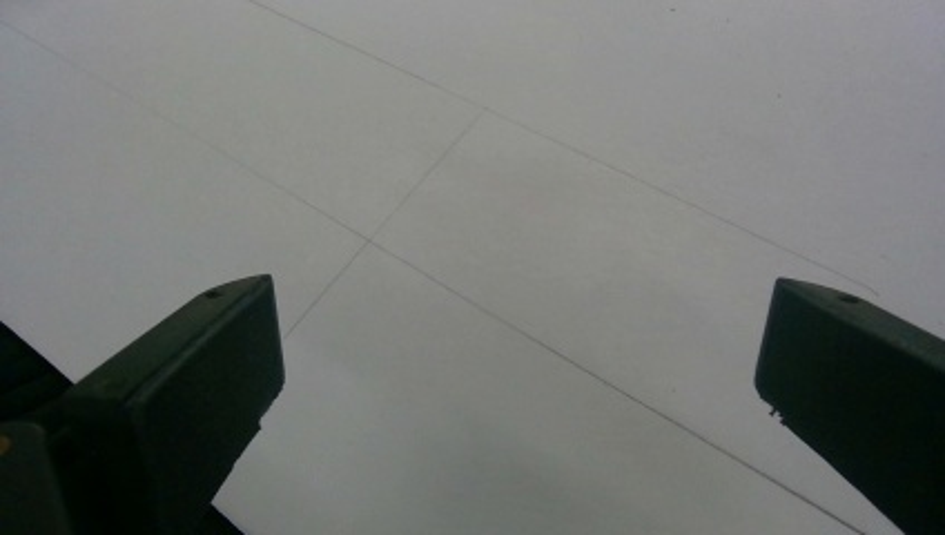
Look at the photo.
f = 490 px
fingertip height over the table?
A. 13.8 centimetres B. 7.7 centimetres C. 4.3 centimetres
B

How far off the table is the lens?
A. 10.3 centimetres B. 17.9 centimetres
B

